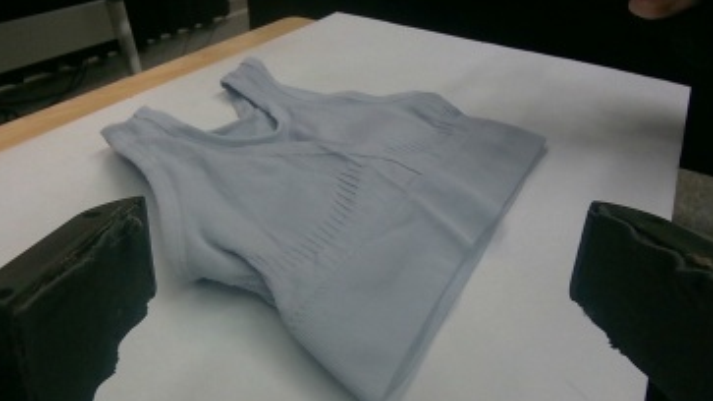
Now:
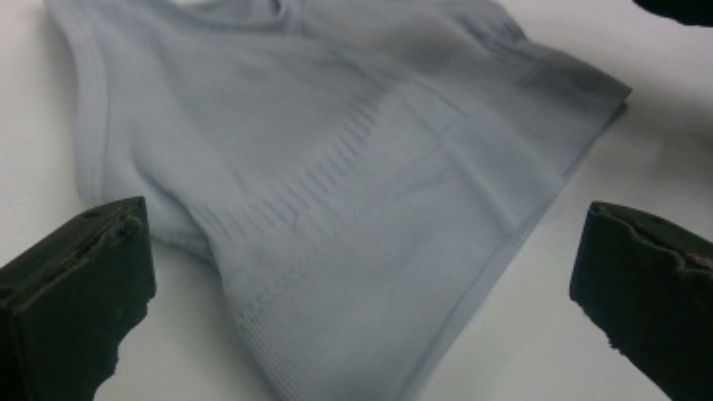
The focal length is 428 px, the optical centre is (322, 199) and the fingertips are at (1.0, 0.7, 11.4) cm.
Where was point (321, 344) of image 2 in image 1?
[346, 331]
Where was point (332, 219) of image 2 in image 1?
[340, 253]
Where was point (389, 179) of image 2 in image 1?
[375, 223]
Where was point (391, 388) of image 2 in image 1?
[399, 354]
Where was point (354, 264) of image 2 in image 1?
[360, 279]
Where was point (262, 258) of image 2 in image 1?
[298, 282]
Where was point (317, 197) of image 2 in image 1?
[327, 241]
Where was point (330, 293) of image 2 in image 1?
[347, 299]
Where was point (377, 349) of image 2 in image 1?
[384, 331]
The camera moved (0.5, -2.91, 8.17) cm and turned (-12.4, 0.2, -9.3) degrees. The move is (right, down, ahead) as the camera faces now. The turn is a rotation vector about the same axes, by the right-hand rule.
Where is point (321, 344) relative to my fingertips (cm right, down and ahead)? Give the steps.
Match in image 1: (346, 331)
Lens distortion: small
Corrected for the turn = (346, 331) rotated by (12.4, -0.2, 9.3) degrees = (330, 237)
Disparity in y = 237 - 344 = -107 px
Pixels from centre = 237 - 199 = 38 px
Depth = (focal length * move down - pixels from centre * move ahead) / disparity = (428 * (-2.91) - 38 * 8.17) / (-107) = (-1245.48 - 310.46) / (-107) = -1555.94 / (-107) = 14.5 cm
Right of the camera = (x - centre x) * depth / focal length = (321 - 322) * 14.5 / 428 = 0.0 cm
Down from the camera = (y - centre y) * depth / focal length = (344 - 199) * 14.5 / 428 = 4.9 cm
Offset = (right, down, depth) - fingertips = (0.0, 4.9, 14.5) - (1.0, 0.7, 11.4) = (-1.0, 4.2, 3.1) cm
Between the fingers? no
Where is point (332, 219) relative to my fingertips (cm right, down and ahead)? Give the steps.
Match in image 1: (340, 253)
Lens distortion: small
Corrected for the turn = (340, 253) rotated by (12.4, -0.2, 9.3) degrees = (337, 162)
Disparity in y = 162 - 219 = -57 px
Pixels from centre = 162 - 199 = -37 px
Depth = (focal length * move down - pixels from centre * move ahead) / disparity = (428 * (-2.91) - (-37) * 8.17) / (-57) = (-1245.48 - (-302.29)) / (-57) = -943.19 / (-57) = 16.5 cm
Right of the camera = (x - centre x) * depth / focal length = (332 - 322) * 16.5 / 428 = 0.4 cm
Down from the camera = (y - centre y) * depth / focal length = (219 - 199) * 16.5 / 428 = 0.8 cm
Offset = (right, down, depth) - fingertips = (0.4, 0.8, 16.5) - (1.0, 0.7, 11.4) = (-0.6, 0.1, 5.1) cm
Between the fingers? no
